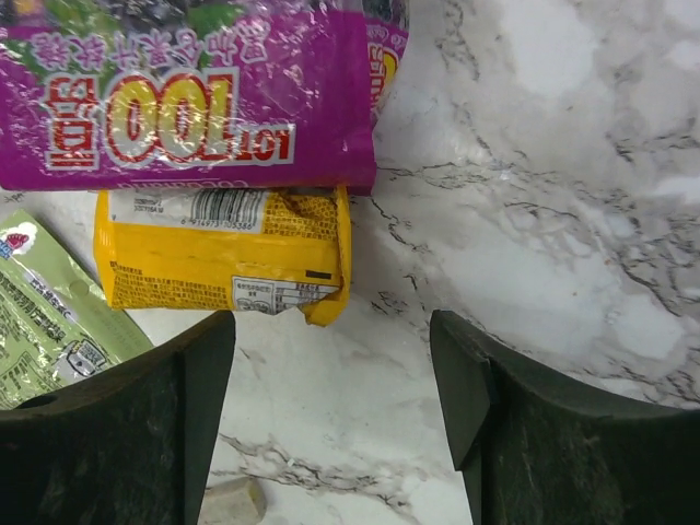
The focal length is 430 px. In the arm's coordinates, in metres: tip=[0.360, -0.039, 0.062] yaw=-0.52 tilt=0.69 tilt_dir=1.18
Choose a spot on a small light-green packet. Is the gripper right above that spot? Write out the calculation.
Small light-green packet: pixel (61, 336)
Spot straight below the gripper: (336, 308)
Offset right in the picture ≈ -0.135 m
Offset up in the picture ≈ -0.024 m
Picture right, in the arm's axes = (cos(yaw), sin(yaw)) = (cos(-0.52), sin(-0.52)) = (0.868, -0.497)
Picture up, in the arm's axes = (-sin(yaw), cos(yaw)) = (0.497, 0.868)
Move = offset right × picture right + offset up × picture up = -0.135 × (0.868, -0.497) + (-0.024) × (0.497, 0.868) = (-0.129, 0.046) m
Target = tip + move = (0.360, -0.039) + (-0.129, 0.046) = (0.231, 0.007) m
Distance to move = √((-0.129)² + 0.046²) = 0.137 m
Lined up (within 0.02 m)? 0.137 ≥ 0.02, so no
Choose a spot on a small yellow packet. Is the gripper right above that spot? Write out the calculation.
Small yellow packet: pixel (264, 251)
Spot straight below the gripper: (336, 308)
Offset right in the picture ≈ -0.026 m
Offset up in the picture ≈ 0.022 m
Picture right, in the arm's axes = (cos(yaw), sin(yaw)) = (cos(-0.52), sin(-0.52)) = (0.868, -0.497)
Picture up, in the arm's axes = (-sin(yaw), cos(yaw)) = (0.497, 0.868)
Move = offset right × picture right + offset up × picture up = -0.026 × (0.868, -0.497) + 0.022 × (0.497, 0.868) = (-0.012, 0.032) m
Target = tip + move = (0.360, -0.039) + (-0.012, 0.032) = (0.348, -0.007) m
Distance to move = √((-0.012)² + 0.032²) = 0.034 m
Lined up (within 0.02 m)? 0.034 ≥ 0.02, so no
